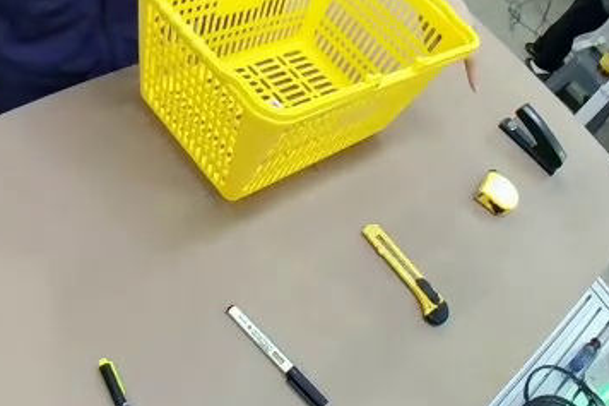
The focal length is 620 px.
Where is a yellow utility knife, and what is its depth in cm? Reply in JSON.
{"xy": [435, 310], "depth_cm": 71.2}
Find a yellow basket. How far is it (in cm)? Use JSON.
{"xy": [289, 41], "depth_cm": 83.8}
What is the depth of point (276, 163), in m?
0.649
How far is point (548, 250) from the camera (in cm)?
86.2
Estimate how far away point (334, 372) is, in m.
0.636
